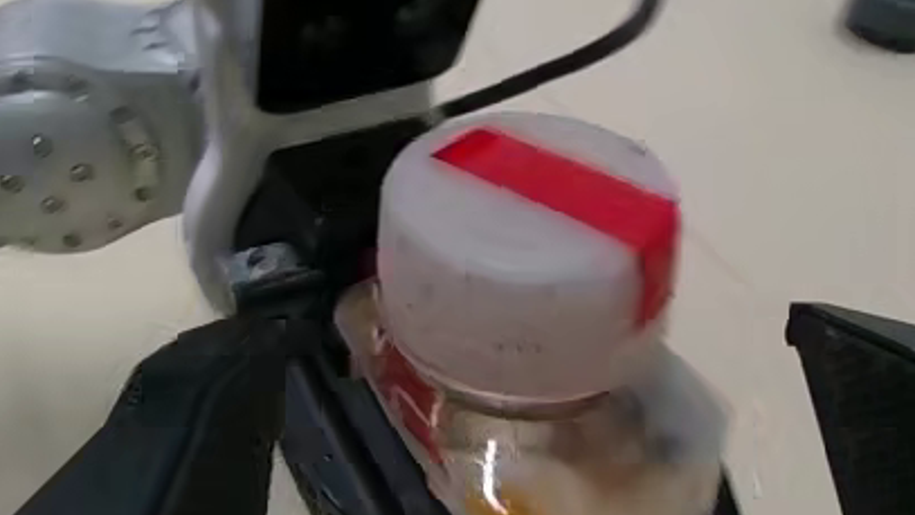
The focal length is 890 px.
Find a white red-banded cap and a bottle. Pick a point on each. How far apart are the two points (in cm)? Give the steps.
White red-banded cap: at (527, 223), depth ≈ 11.3 cm
Bottle: at (502, 331), depth ≈ 10.9 cm
Difference in the image plane ≈ 1.4 cm
Depth difference = 11.3 − 10.9 = 0.4 cm
Distance = √(difference in the image plane² + depth difference²) = √(1.4² + 0.4²) = 1.5 cm
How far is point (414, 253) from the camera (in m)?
0.113
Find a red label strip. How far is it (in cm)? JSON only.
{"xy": [608, 203], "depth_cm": 11.6}
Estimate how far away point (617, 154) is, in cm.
12.8
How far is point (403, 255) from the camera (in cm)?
11.5
